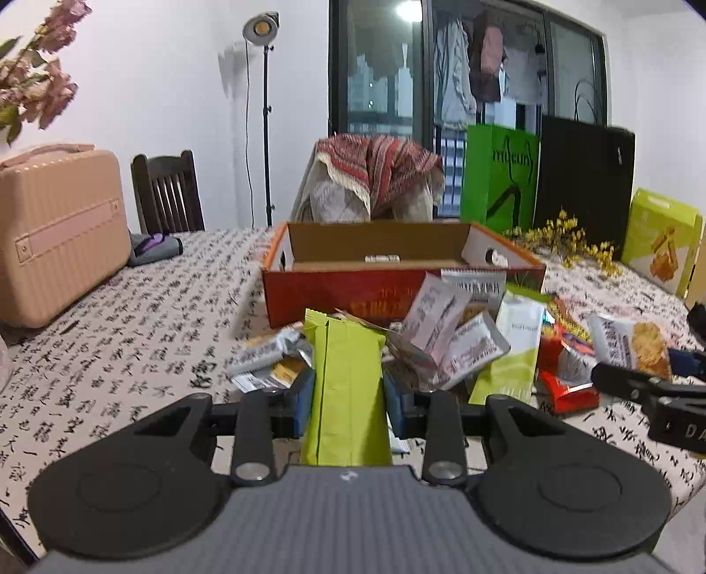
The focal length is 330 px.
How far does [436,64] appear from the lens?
226.6 cm

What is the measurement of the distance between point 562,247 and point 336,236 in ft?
1.609

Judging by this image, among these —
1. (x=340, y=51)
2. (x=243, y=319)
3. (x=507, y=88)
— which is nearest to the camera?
(x=243, y=319)

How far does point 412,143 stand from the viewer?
1.308m

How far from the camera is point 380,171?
120.6 cm

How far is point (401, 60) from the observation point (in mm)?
1822

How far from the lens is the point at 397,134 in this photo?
82.32 inches

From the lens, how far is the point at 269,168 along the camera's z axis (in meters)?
1.752

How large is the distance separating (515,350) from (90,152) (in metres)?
0.657

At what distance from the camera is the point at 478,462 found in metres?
0.194

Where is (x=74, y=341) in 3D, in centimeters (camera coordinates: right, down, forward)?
(-35.3, 6.0, 30.9)

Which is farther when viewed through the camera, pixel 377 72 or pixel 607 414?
pixel 377 72

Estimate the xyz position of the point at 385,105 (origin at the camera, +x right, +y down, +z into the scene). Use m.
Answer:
(0.241, -1.291, 1.992)

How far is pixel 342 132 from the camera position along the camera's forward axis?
195.8 cm

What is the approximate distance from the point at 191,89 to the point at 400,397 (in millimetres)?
1527

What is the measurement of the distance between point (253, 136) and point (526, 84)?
264.5 cm

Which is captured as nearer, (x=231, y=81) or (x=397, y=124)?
(x=231, y=81)

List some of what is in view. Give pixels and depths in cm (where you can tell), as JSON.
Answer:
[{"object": "green bag", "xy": [499, 181], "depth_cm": 66.3}, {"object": "long lime-green snack packet", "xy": [347, 389], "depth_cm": 13.1}, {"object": "pink suitcase", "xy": [58, 230]}, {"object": "yellow-green box", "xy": [662, 239]}, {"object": "open red cardboard box", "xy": [397, 283], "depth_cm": 33.8}, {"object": "black bag", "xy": [583, 177], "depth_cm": 60.5}]
